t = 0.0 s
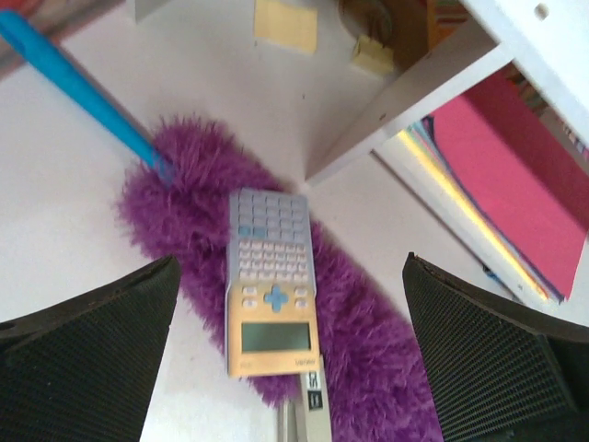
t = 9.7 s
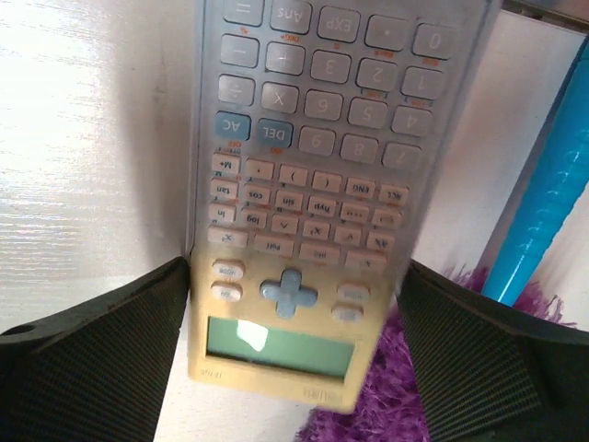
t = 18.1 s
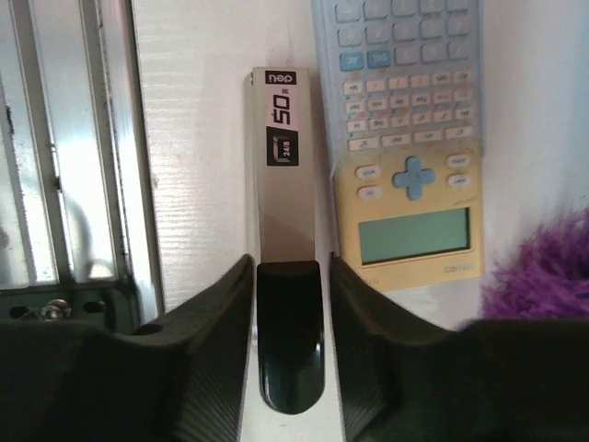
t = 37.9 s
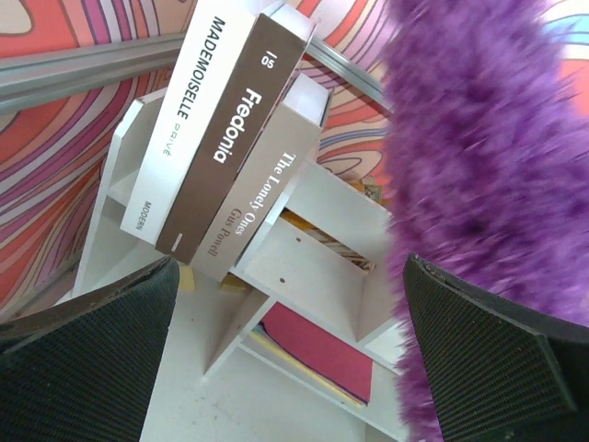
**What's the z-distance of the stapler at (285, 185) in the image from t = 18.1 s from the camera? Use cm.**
14.6 cm

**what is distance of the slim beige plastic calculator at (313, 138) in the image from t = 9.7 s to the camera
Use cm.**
10.3 cm

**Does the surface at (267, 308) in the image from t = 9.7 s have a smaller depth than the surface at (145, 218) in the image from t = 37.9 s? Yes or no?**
yes

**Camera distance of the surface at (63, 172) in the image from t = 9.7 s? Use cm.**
12.1 cm

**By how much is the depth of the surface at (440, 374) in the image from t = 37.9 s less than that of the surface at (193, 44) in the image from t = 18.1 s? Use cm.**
6.0 cm

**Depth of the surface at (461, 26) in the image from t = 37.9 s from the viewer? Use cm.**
20.9 cm

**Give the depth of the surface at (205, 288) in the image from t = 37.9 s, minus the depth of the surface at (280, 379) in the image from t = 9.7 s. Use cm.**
57.1 cm

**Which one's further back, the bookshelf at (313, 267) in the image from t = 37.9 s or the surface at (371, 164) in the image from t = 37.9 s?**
the surface at (371, 164) in the image from t = 37.9 s

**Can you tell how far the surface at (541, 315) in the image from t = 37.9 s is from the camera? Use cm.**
8.6 cm

